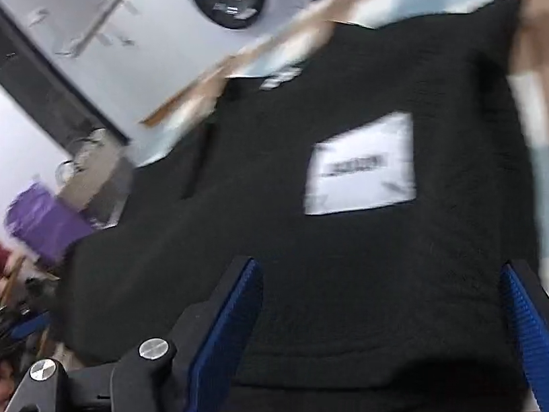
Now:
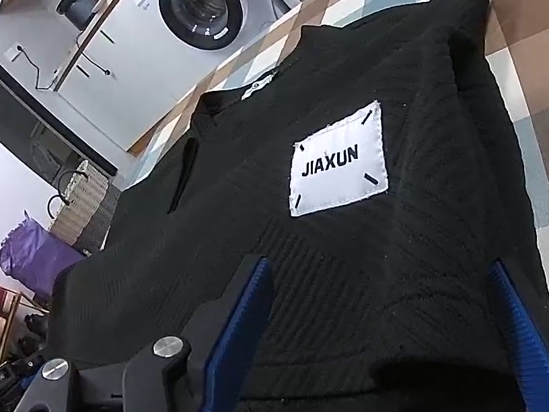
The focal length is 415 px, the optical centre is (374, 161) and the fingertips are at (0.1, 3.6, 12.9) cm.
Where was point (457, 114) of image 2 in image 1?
[482, 134]
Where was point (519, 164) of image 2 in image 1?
[536, 191]
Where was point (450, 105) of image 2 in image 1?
[476, 125]
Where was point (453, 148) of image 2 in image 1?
[474, 169]
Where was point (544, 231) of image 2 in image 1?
out of view
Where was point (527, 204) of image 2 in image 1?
[540, 232]
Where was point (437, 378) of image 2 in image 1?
[437, 386]
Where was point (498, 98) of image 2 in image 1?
[522, 123]
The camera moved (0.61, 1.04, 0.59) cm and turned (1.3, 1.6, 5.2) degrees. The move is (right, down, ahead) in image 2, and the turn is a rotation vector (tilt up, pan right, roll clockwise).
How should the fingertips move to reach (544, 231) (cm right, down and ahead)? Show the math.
Same point in image 1: out of view, so can't triangulate
Estimated depth ≈ 16.0 cm
Right of the camera ≈ 7.1 cm
Down from the camera ≈ 2.9 cm
From the fingertips = (right, down, depth) - fingertips = (7.1, 2.9, 16.0) - (0.1, 3.6, 12.9) = (7.0, -0.7, 3.1) cm
Between the fingers? no
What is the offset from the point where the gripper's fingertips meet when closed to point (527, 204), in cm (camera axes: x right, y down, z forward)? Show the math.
Same point in image 1: (540, 232)
Lens distortion: too large to triangulate
Estimated depth ≈ 15.8 cm
Right of the camera ≈ 6.1 cm
Down from the camera ≈ 1.7 cm
From the fingertips = (right, down, depth) - fingertips = (6.1, 1.7, 15.8) - (0.1, 3.6, 12.9) = (6.0, -1.9, 2.9) cm
Between the fingers? no
